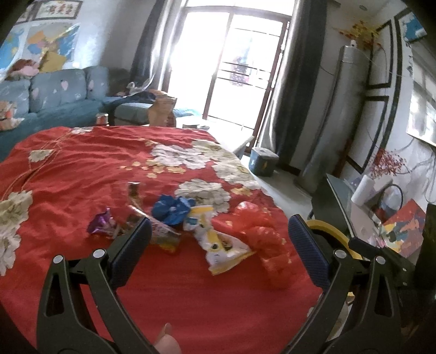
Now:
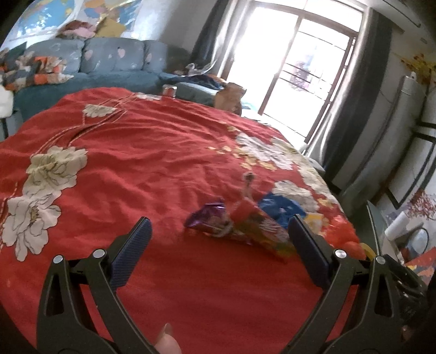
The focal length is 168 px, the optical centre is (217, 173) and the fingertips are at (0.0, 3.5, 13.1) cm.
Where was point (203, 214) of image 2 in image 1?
[99, 222]
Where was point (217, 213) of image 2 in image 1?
[106, 220]
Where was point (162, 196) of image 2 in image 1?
[77, 214]
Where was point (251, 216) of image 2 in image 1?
[130, 218]
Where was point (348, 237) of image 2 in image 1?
[255, 222]
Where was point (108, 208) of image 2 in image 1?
[46, 229]
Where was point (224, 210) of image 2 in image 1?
[109, 216]
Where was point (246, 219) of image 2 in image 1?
[126, 221]
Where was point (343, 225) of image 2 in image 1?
[246, 211]
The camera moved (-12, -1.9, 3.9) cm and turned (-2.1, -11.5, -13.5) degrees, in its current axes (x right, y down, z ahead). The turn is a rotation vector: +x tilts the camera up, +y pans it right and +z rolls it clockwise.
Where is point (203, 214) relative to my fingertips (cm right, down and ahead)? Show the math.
Same point in image 1: (99, 222)
Lens distortion: too large to triangulate
Depth by eye ≈ 17.2 cm
Right of the camera = (x − centre x) × depth / focal length = (203 − 217) × 17.2 / 168 = -1.4 cm
Down from the camera = (y − centre y) × depth / focal length = (214 − 173) × 17.2 / 168 = 4.2 cm
From the fingertips = (right, down, depth) − fingertips = (-1.4, 4.2, 17.2) − (0.0, 3.5, 13.1) = (-1.4, 0.7, 4.1) cm
If I closed now, would that point be between the fingertips? no
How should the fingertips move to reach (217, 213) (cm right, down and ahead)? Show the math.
Same point in image 1: (106, 220)
Lens distortion: too large to triangulate
Depth by eye ≈ 17.4 cm
Right of the camera ≈ 0.0 cm
Down from the camera ≈ 4.3 cm
From the fingertips = (right, down, depth) − fingertips = (0.0, 4.3, 17.4) − (0.0, 3.5, 13.1) = (0.0, 0.8, 4.3) cm
If I closed now, would that point be between the fingertips? no
